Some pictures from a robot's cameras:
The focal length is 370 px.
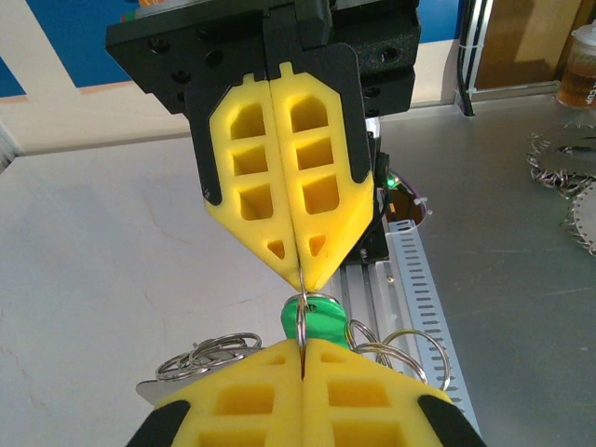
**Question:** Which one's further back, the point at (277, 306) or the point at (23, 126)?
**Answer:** point at (23, 126)

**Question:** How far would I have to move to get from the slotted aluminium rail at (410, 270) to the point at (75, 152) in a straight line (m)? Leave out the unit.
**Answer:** 0.768

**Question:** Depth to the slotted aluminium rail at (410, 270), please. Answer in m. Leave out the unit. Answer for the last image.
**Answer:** 0.486

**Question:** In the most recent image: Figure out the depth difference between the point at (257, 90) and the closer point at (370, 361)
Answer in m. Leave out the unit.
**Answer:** 0.028

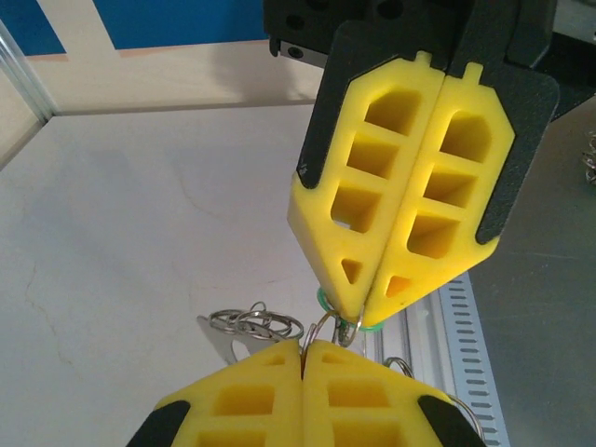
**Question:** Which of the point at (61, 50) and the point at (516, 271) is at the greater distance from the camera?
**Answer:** point at (61, 50)

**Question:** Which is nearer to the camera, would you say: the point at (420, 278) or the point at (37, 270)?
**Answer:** point at (420, 278)

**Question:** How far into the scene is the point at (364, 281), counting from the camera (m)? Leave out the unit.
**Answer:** 0.088

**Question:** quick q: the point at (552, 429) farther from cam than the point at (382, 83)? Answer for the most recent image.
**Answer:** Yep.

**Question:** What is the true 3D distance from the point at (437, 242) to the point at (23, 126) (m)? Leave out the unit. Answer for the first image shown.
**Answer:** 0.908

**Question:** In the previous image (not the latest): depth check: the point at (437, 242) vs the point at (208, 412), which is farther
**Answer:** point at (437, 242)

